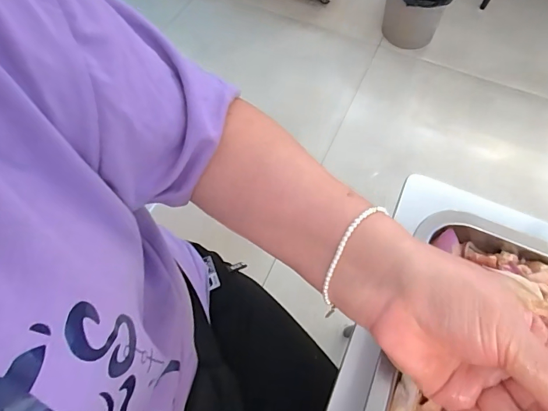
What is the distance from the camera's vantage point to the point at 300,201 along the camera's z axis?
25.0cm

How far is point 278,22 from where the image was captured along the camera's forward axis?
1.60 metres

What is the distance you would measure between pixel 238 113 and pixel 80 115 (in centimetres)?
12.8

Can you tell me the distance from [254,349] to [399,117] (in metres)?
1.07

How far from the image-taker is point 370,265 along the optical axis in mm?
221

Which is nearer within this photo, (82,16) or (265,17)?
(82,16)

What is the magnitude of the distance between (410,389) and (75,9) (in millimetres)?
309

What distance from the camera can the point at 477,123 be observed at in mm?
1296

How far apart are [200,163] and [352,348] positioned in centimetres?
18.2

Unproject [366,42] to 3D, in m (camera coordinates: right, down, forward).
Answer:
(0.373, -0.653, 1.472)

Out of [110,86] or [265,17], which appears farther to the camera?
[265,17]

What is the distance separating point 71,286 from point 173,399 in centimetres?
18.1

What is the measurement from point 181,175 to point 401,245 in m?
0.17

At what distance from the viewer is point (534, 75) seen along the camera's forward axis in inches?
53.22

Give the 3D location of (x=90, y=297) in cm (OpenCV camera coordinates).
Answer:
(-8.8, 4.4, 20.9)

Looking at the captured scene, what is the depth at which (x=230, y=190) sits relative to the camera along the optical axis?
285 mm

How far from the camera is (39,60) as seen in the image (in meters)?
0.19

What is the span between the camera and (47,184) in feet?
0.69

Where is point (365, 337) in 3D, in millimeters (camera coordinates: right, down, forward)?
(72, 101, 304)

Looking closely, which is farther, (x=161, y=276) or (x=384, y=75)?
(x=384, y=75)

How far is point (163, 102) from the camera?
25.4cm

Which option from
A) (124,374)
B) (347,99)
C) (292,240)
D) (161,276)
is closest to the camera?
(124,374)

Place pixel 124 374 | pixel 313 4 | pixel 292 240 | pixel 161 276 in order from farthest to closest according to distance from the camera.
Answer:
pixel 313 4 → pixel 161 276 → pixel 292 240 → pixel 124 374
